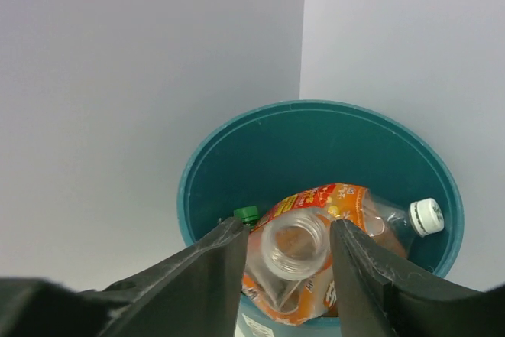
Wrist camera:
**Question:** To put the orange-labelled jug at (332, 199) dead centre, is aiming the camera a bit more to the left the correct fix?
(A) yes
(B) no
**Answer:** (B)

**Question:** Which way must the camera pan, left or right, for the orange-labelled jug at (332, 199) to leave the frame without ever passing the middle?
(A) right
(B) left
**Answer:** (B)

